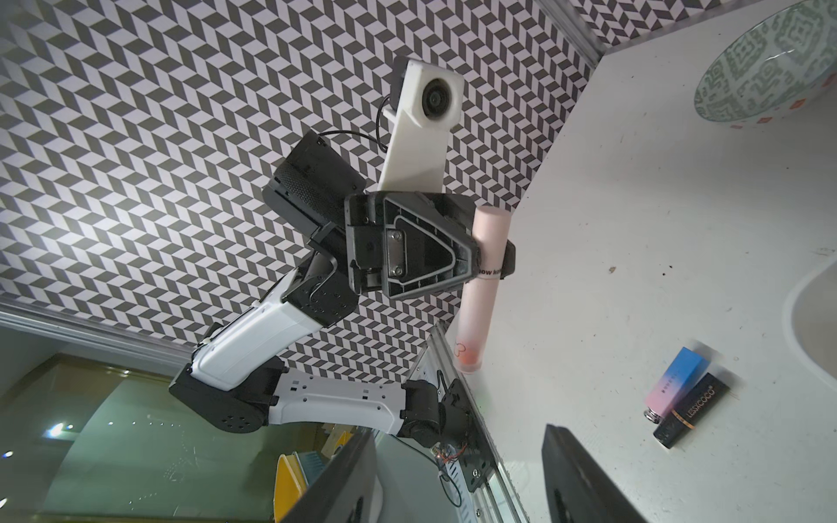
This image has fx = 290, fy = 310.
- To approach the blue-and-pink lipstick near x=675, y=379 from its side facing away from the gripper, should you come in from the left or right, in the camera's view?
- right
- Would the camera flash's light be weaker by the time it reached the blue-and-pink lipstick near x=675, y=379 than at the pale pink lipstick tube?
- yes
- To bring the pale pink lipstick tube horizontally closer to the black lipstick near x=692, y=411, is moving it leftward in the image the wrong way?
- yes
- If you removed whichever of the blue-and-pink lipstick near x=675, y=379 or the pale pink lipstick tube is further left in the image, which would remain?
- the blue-and-pink lipstick
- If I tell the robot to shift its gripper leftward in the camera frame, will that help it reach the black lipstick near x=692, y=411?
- no
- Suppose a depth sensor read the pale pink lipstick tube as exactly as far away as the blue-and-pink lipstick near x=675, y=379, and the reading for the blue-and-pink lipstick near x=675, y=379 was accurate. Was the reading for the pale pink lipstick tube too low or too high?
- too high
